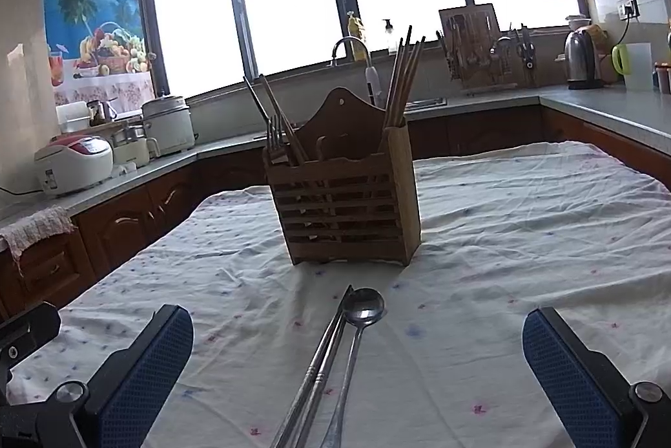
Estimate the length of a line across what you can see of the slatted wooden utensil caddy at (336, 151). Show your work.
Physical size ≈ 19.3 cm
Edges: (330, 92), (349, 260)
Size in the image = √((349 - 330)² + (260 - 92)²) = 169 px
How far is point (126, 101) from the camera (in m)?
2.080
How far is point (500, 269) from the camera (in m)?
0.348
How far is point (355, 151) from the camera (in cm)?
44.7
